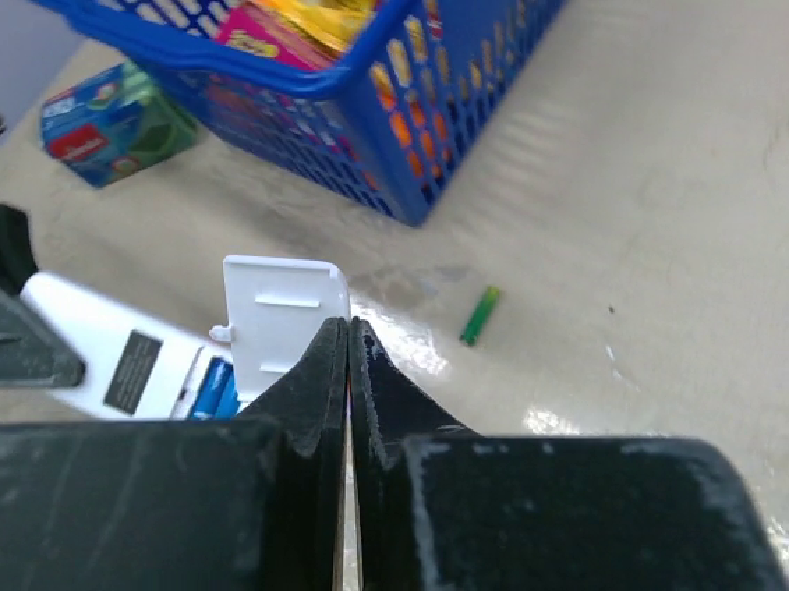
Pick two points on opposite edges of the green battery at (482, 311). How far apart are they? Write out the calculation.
Real size ≈ 4.4 cm
Opposite edges: (465, 343), (496, 287)
Size in pixels = √((496 − 465)² + (343 − 287)²) = 64 px
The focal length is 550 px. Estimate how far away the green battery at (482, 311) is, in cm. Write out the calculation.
Distance = focal length × real size ÷ size in pixels = 550 × 4.4 ÷ 64 = 37.8 cm
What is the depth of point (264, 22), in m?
0.334
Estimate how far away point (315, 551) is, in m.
0.061
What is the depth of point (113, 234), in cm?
52.2
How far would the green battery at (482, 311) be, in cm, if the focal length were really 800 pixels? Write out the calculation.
Distance = focal length × real size ÷ size in pixels = 800 × 4.4 ÷ 64 = 55.0 cm
